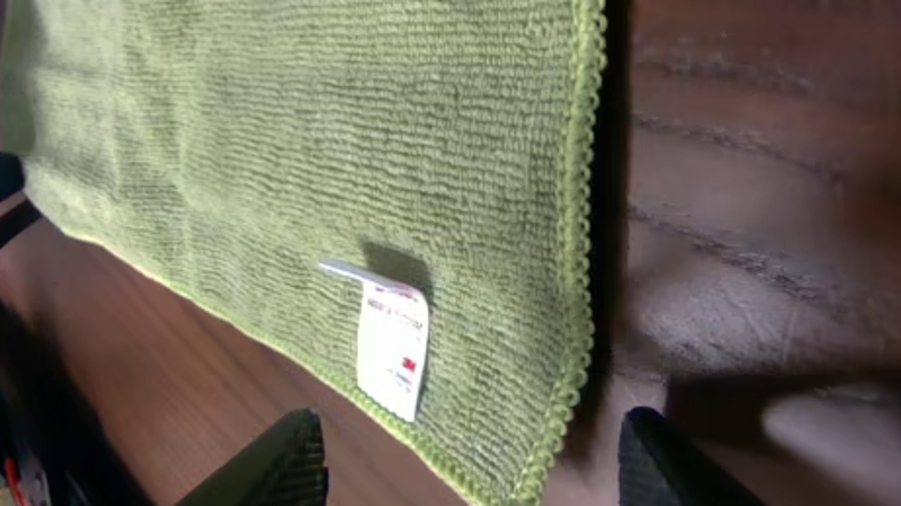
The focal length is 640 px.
Scanning sideways across the image, starting from which edge, left or right, would the green cloth seen at 300,71 turn up later?
A: right
B: left
-> A
Suppose two grippers wait at opposite side edges of the image. Which one, left or right, has the shorter reach to the green cloth seen at 300,71?
A: left
B: right
-> A
